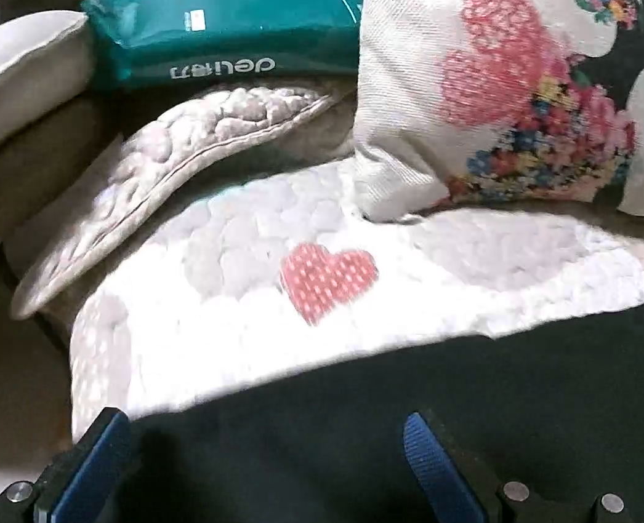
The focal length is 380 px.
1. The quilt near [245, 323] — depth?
15.4 centimetres
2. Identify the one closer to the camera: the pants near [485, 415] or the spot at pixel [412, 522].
the spot at pixel [412, 522]
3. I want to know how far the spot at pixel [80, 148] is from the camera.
18.0 centimetres
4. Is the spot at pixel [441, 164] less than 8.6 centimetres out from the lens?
no
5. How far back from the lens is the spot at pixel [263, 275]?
16.9 centimetres
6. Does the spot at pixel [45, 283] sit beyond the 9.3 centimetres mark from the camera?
yes
